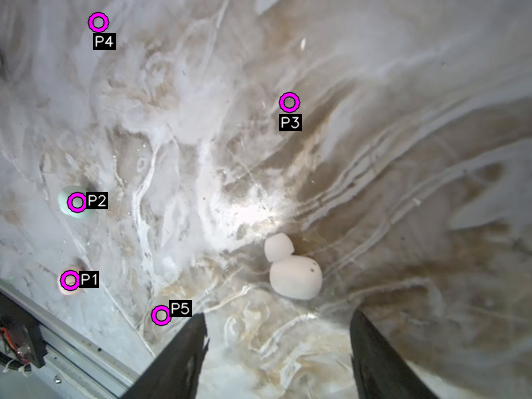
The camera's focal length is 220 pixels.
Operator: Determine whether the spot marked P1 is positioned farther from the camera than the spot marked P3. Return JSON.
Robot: {"answer": true}
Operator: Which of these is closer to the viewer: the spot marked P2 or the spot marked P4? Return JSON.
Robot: {"answer": "spot marked P4"}
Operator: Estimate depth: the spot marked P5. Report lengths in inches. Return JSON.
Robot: {"answer_in": 6.2}
